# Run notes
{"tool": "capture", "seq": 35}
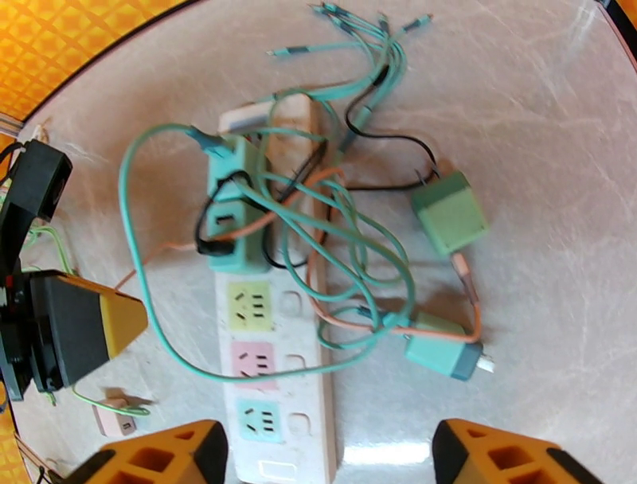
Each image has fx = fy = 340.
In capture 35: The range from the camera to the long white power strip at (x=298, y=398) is 8 inches.
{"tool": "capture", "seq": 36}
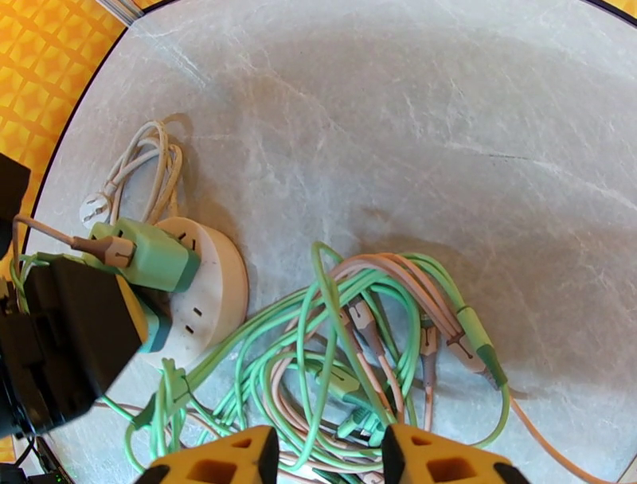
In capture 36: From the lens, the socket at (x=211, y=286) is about 7 inches away.
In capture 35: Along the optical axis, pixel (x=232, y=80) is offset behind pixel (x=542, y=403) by 3 inches.
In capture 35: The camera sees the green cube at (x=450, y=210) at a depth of 8 inches.
